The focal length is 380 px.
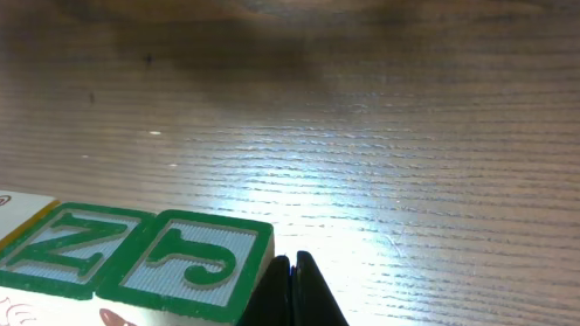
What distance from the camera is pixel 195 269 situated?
0.077 m

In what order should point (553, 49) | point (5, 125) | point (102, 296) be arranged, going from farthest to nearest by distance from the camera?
point (5, 125), point (553, 49), point (102, 296)

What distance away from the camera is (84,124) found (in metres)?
0.189

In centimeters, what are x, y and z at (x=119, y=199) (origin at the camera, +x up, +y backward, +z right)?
(-1.9, -19.5, -8.8)

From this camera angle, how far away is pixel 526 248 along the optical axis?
0.161 m

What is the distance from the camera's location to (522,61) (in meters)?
0.144

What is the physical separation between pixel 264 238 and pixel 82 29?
15.4cm

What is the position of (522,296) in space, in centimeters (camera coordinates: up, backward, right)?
(-5.7, -16.6, 10.0)

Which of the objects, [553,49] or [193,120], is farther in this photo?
[193,120]

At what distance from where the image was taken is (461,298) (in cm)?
17.2

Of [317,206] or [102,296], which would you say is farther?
[317,206]

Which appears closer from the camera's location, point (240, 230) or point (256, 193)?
point (240, 230)

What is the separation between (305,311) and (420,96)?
0.114 m

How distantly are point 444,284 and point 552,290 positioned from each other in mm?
43

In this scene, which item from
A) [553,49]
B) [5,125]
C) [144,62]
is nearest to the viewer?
[553,49]

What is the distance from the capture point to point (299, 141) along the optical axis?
0.169m

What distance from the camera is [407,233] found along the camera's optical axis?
169mm

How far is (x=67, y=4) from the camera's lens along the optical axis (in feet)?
0.576

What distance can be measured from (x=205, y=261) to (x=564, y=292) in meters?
0.160

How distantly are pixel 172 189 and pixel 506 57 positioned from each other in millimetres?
157

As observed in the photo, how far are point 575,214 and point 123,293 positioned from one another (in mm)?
168

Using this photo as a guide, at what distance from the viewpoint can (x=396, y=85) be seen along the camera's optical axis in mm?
156

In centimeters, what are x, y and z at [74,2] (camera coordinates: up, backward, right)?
(7.6, -17.4, -10.3)
